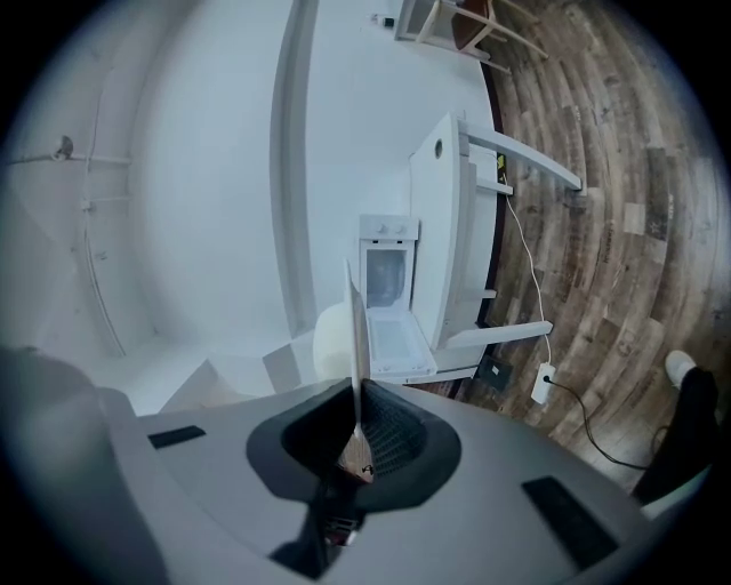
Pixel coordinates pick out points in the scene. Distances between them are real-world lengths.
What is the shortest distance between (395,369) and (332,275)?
2.466 feet

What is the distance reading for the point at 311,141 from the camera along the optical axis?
80.4 cm

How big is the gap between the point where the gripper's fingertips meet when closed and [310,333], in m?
1.141

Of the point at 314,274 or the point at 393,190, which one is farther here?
the point at 314,274

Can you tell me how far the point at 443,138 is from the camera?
15.96 inches

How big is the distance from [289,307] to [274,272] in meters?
0.266

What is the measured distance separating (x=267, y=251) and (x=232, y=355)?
0.708 meters

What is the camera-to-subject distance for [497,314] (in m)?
1.116

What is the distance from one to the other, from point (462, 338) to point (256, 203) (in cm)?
119.2

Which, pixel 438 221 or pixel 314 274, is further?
pixel 314 274

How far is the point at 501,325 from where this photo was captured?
1.065 m

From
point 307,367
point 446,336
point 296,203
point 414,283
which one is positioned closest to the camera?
point 446,336

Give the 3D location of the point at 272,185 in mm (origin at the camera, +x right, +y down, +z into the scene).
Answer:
(-499, -573, 777)

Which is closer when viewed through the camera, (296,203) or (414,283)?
(414,283)

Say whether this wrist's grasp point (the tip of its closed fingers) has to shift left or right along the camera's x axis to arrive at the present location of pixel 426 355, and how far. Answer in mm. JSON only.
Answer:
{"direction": "right", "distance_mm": 215}

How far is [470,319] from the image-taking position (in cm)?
124.3

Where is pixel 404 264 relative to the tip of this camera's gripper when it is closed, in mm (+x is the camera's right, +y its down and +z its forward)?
(187, -179, 665)

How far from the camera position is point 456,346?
63.0 cm

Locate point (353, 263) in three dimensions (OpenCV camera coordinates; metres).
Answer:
(-0.075, -0.181, 1.074)

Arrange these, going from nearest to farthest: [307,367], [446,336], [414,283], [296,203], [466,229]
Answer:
[466,229] < [446,336] < [414,283] < [296,203] < [307,367]

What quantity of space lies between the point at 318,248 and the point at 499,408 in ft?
5.700

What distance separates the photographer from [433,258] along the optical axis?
57.9 cm

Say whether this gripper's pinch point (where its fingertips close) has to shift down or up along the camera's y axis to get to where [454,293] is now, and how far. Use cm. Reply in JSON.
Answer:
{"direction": "up", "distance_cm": 5.0}

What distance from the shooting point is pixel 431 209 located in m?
0.569

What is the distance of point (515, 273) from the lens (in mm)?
949

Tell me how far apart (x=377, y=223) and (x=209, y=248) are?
1049mm

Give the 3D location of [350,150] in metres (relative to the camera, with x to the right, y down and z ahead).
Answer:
(-0.089, -0.823, 0.834)
